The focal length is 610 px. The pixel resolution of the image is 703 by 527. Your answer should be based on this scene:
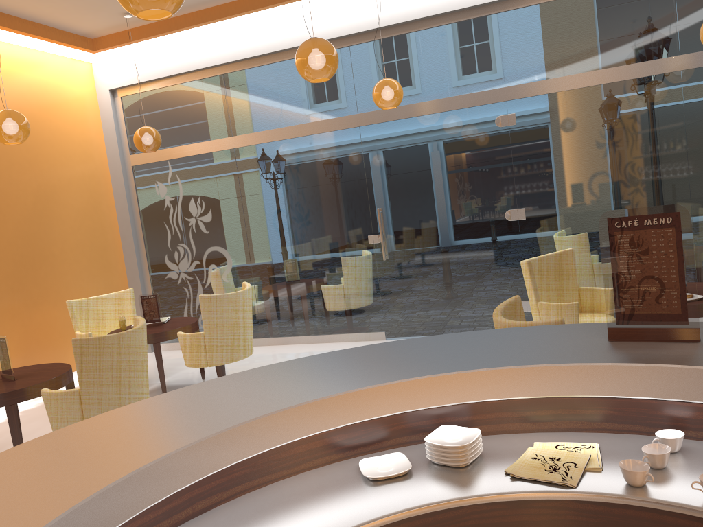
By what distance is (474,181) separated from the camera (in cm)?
661

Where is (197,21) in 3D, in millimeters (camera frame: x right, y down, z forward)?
(-1734, -2723, 6851)

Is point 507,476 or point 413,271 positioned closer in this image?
point 507,476

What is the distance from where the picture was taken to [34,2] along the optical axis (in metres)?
6.00

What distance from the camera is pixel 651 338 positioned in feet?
6.19

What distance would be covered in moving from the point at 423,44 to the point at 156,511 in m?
5.96

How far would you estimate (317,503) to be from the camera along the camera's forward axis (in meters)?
1.71

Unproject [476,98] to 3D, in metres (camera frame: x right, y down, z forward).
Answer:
(1.33, -1.76, 6.48)

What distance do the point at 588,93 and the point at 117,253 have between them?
237 inches

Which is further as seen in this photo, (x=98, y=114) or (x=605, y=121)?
(x=98, y=114)

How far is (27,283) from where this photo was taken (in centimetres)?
667

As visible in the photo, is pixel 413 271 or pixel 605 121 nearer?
pixel 605 121

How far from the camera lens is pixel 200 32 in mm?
7229

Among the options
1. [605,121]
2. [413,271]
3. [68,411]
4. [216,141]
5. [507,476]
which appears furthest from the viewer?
[216,141]

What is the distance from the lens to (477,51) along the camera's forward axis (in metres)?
6.42

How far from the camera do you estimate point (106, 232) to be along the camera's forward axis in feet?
25.9

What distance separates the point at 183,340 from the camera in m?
5.52

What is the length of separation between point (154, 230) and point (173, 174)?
803 mm

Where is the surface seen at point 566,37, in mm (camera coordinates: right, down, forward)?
(2159, -2276, 6126)

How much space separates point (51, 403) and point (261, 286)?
3779mm

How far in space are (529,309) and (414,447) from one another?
4911 mm

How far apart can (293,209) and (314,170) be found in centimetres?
55

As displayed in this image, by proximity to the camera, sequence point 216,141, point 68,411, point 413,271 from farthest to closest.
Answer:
point 216,141
point 413,271
point 68,411
